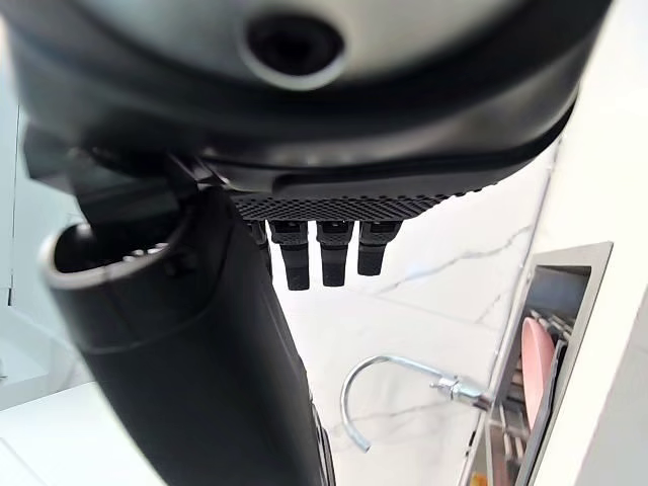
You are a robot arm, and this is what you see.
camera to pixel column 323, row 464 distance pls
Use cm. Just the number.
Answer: 9.6
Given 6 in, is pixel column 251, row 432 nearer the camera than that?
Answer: yes
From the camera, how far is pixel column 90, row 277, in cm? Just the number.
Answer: 4.6
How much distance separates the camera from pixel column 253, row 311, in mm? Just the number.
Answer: 64
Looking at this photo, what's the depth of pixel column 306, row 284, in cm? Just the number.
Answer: 19.7
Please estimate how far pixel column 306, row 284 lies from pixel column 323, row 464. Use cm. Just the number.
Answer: 11.2
